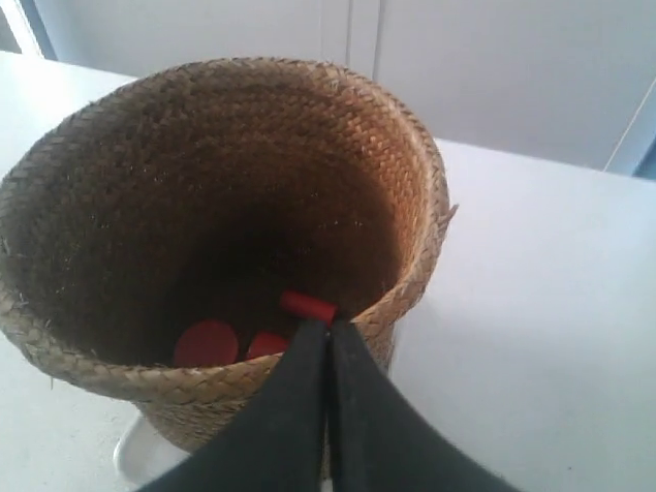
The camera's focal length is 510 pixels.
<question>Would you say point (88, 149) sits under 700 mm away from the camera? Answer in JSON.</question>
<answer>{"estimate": true}</answer>
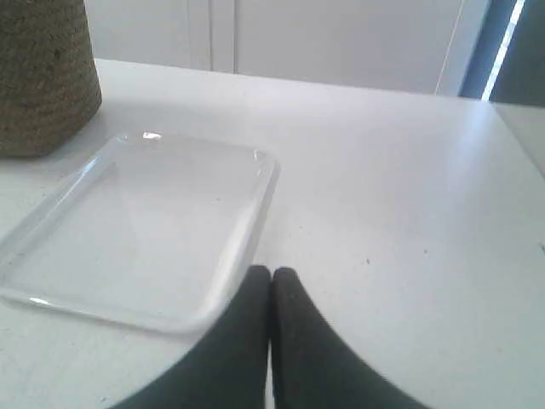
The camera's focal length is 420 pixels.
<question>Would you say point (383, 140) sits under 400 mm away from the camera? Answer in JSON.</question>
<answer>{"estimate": false}</answer>
